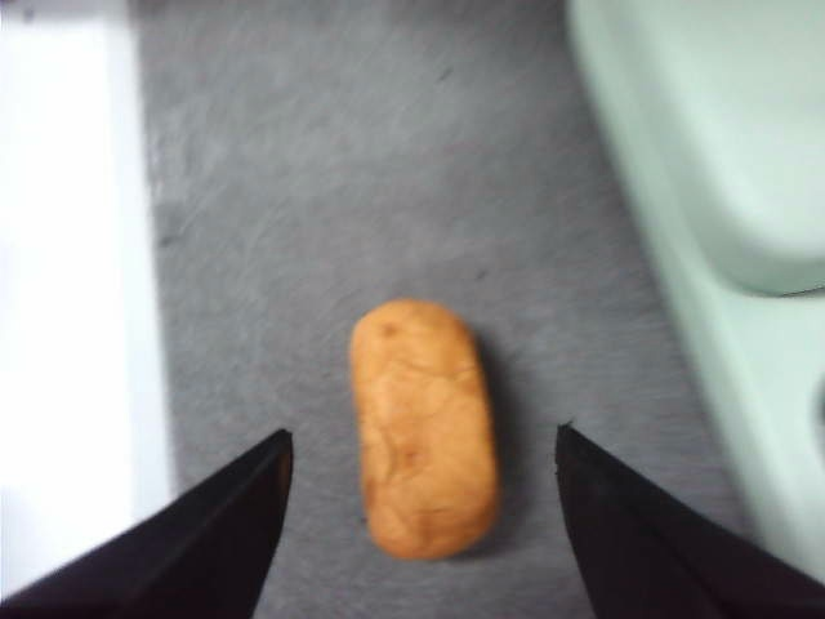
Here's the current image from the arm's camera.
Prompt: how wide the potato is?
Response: ~0.046 meters

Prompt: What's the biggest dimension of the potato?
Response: ~0.090 meters

